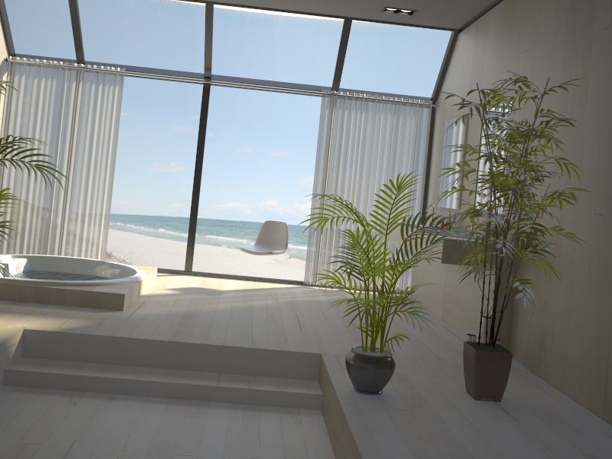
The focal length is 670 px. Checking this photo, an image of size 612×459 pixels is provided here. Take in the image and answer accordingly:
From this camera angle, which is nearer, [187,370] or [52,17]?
[187,370]

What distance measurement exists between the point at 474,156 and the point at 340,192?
1.75 metres

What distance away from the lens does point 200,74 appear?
708 cm

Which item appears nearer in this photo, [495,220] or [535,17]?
[495,220]

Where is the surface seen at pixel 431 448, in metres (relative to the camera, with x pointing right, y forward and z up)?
(0.52, 2.86, -0.90)

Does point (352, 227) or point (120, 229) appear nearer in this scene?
point (352, 227)

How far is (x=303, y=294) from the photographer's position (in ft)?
21.9

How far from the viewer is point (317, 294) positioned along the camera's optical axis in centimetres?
676

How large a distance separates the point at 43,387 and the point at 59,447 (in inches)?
34.0

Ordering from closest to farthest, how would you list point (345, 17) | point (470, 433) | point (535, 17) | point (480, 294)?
point (470, 433), point (535, 17), point (480, 294), point (345, 17)

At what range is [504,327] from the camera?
479 cm

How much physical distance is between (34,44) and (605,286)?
14835 mm

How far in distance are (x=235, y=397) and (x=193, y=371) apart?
37 centimetres

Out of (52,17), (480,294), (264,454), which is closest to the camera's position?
(264,454)

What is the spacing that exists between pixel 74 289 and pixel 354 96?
357 centimetres

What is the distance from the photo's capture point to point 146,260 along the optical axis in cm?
1707

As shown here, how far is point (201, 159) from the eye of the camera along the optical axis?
7.12m

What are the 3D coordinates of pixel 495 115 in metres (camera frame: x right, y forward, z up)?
(1.53, 5.41, 0.93)

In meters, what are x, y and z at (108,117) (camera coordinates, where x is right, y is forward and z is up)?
(-2.06, 6.92, 1.17)

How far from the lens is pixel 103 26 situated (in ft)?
52.9

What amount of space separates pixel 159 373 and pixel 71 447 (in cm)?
99

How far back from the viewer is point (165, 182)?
671 inches

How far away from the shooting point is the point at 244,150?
1734 cm
